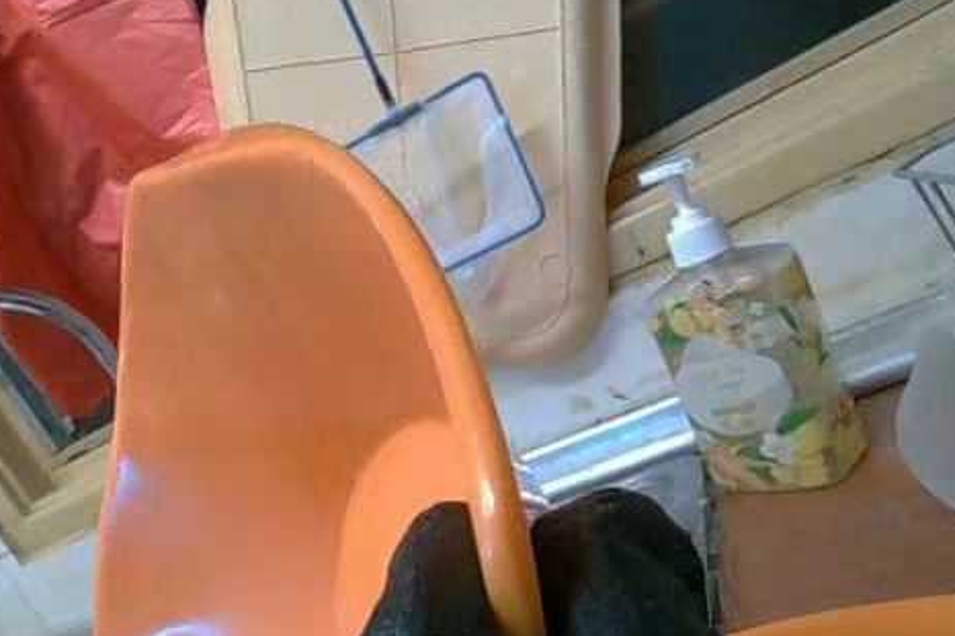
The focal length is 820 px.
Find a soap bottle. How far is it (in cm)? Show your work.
Pixel: (734, 323)
Opposite edges: (673, 156), (798, 488)
Span in pixels = sqrt((798 - 673)^2 + (488 - 156)^2) = 355 px
Real span: about 18.5 cm
Distance = focal length * real span / span in pixels = 820 * 18.5 / 355 = 42.7 cm
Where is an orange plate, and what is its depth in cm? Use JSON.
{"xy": [306, 405], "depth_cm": 19.9}
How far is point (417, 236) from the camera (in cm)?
9.8
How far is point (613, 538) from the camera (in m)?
0.077
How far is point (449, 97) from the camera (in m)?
0.513
